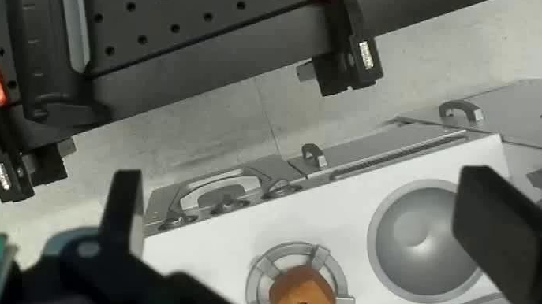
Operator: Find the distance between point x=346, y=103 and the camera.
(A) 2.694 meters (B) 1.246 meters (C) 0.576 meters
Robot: B
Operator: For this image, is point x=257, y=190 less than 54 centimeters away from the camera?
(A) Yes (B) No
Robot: B
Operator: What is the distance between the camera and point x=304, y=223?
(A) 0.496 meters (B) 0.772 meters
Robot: B
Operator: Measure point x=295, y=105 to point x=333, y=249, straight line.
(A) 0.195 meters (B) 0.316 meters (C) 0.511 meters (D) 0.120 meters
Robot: C
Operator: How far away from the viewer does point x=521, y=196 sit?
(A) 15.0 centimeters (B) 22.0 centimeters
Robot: A
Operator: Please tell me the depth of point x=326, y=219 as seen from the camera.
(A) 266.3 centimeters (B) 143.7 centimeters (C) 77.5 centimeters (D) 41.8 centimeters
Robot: C
